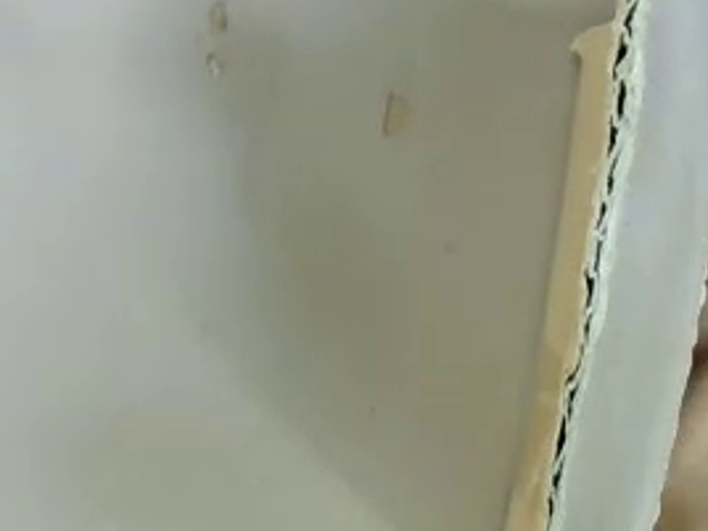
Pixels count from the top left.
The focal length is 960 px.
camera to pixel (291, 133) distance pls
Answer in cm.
Looks like 27.9 centimeters.
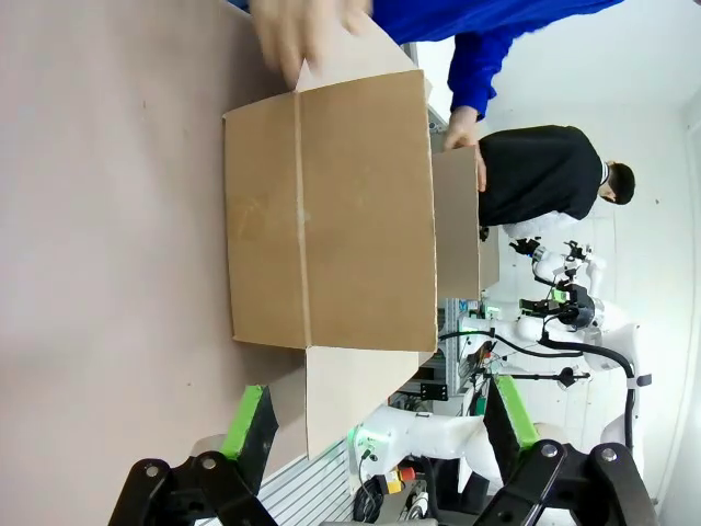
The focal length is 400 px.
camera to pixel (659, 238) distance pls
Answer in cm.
Looks like 226.4 centimeters.
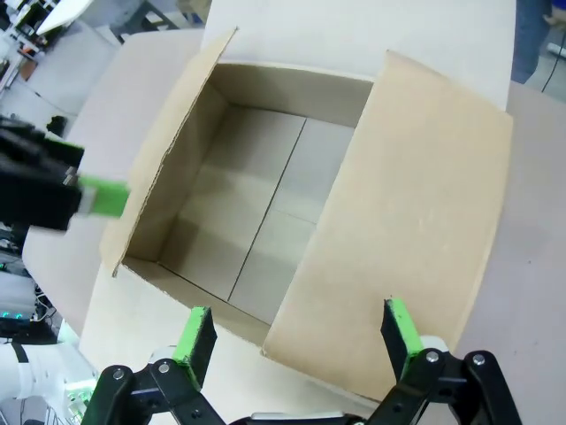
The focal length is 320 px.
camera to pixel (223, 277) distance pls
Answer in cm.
Looks like 37.2 centimeters.
